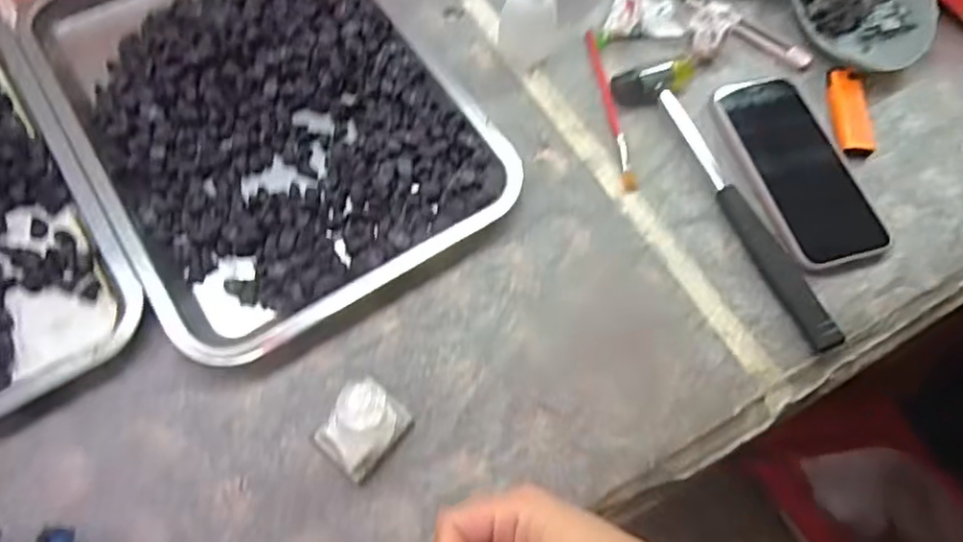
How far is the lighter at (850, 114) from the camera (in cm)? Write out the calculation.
Edge pixels: (839, 69), (859, 158)
Actual span across the view: about 7.4 cm
Apparent span = sqrt((859 - 839)^2 + (158 - 69)^2) = 91 px
Focal length: about 670 px
Depth = focal length * actual span / apparent span = 670 * 7.4 / 91 = 54.5 cm
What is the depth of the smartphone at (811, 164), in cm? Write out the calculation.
Edge pixels: (741, 83), (852, 266)
Actual span across the view: about 16.4 cm
Apparent span = sqrt((852 - 741)^2 + (266 - 83)^2) = 214 px
Depth = focal length * actual span / apparent span = 670 * 16.4 / 214 = 51.3 cm
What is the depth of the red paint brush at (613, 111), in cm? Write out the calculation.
Edge pixels: (589, 30), (632, 192)
Actual span across the view: about 13.5 cm
Apparent span = sqrt((632 - 589)^2 + (192 - 30)^2) = 168 px
Depth = focal length * actual span / apparent span = 670 * 13.5 / 168 = 53.8 cm
